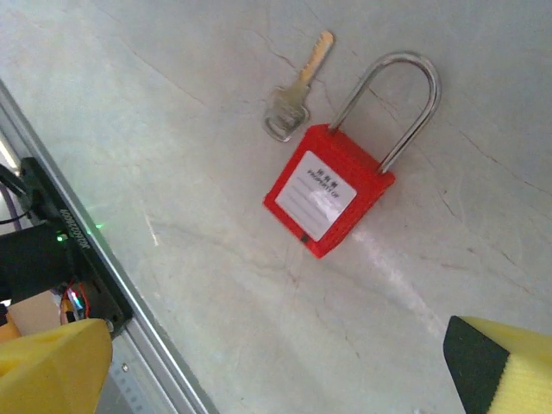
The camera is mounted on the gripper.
Operator: What depth does the camera see the red padlock near (328, 203) at, in centimetres?
Robot: Approx. 14.0cm.
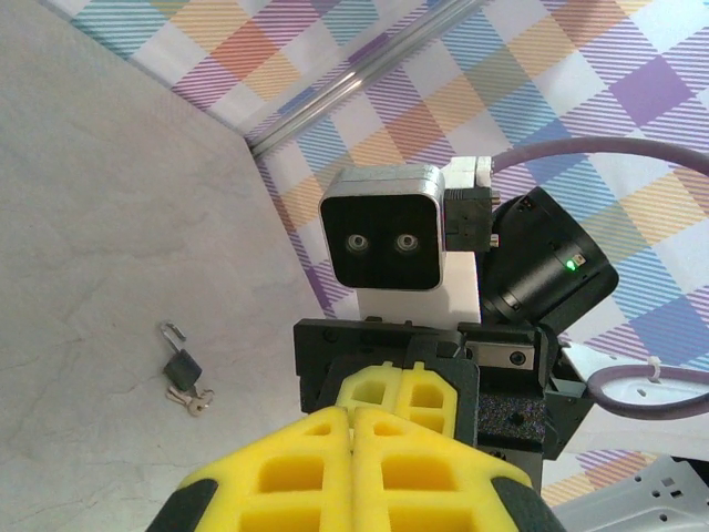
Operator: What depth does the camera see the padlock near (181, 362) at, in centimetres?
Robot: Approx. 38.6cm.
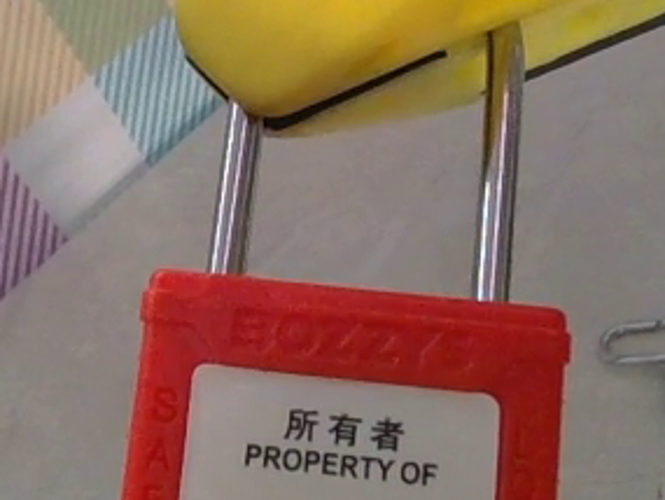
Operator: What depth does the camera see the shackle near (502, 157) at, in centimetres?
Robot: Approx. 9.2cm.
